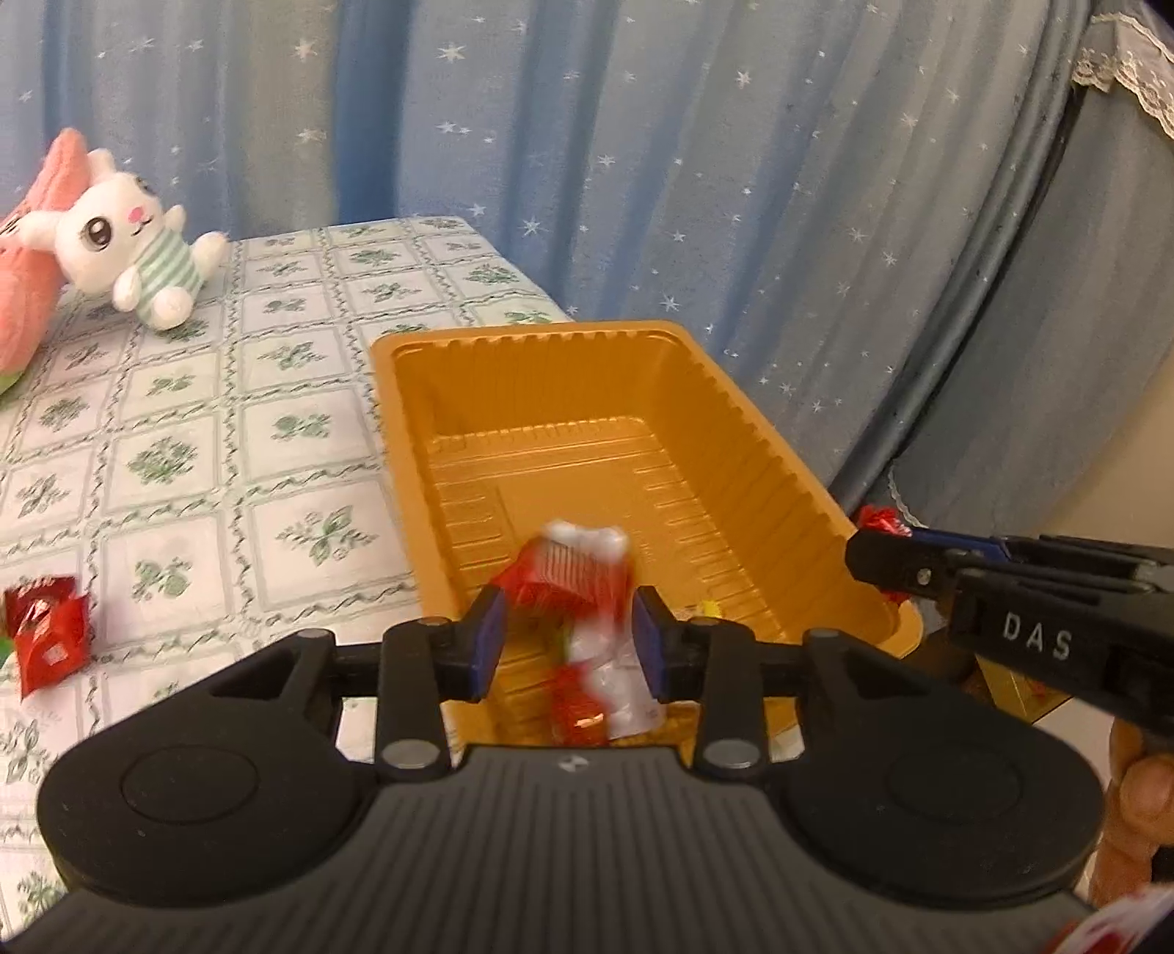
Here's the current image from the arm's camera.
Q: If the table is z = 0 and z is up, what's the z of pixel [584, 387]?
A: Its height is 25 mm.
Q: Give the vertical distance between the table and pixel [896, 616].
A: Its height is 63 mm.
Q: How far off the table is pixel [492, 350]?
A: Its height is 54 mm.
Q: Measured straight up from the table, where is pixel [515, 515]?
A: It's 0 mm up.
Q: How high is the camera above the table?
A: The camera is at 236 mm.
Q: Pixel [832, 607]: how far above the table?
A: Its height is 34 mm.
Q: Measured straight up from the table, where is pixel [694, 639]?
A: Its height is 148 mm.
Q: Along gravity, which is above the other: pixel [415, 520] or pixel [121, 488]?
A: It's pixel [415, 520].
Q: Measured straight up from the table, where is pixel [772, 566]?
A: It's 17 mm up.
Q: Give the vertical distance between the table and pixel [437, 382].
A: It's 37 mm up.
